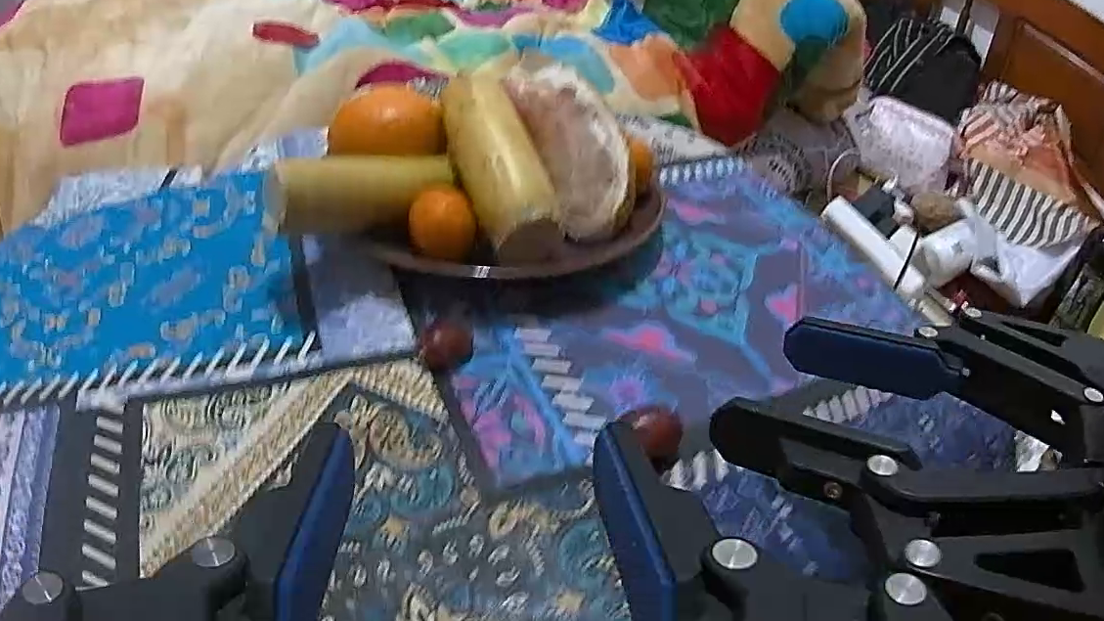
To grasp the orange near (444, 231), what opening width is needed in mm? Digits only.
29

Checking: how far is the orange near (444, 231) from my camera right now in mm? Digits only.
256

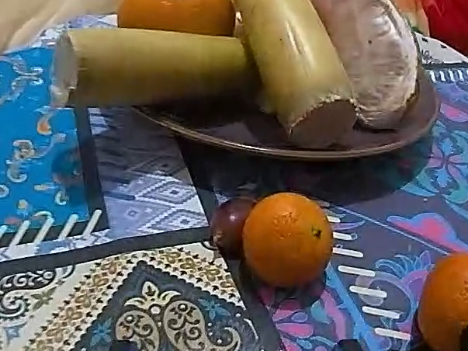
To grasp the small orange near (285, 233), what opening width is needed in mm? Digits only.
31

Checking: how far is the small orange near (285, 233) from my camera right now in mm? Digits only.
158

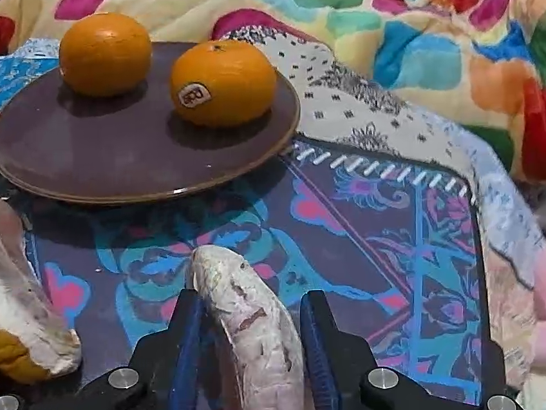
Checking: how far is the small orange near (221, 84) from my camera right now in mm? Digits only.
206

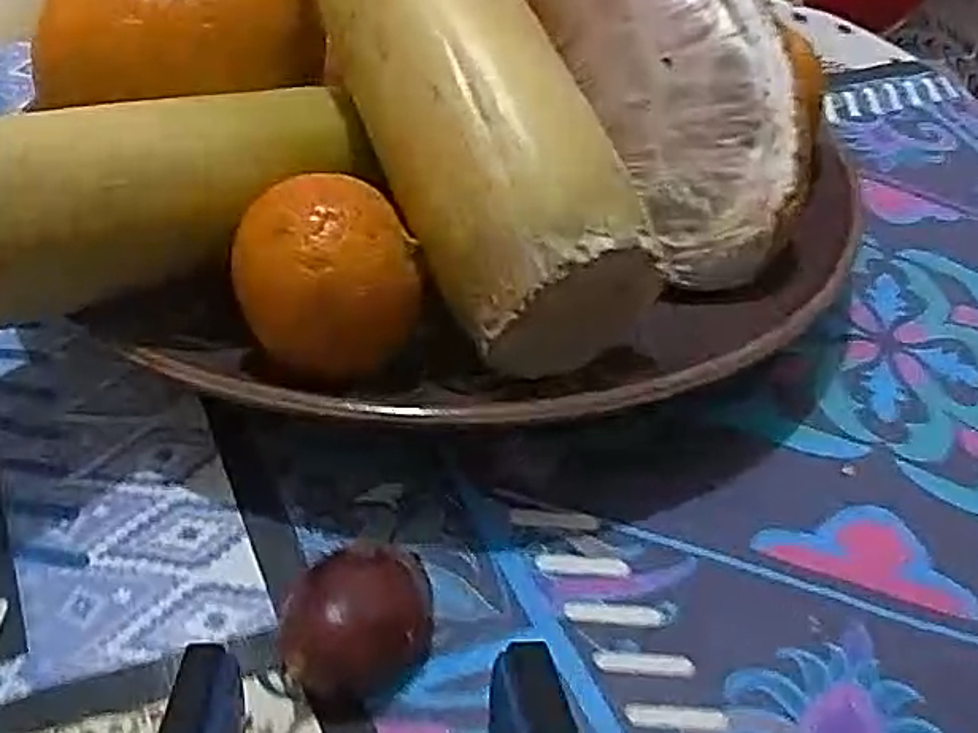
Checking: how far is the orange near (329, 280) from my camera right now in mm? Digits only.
144

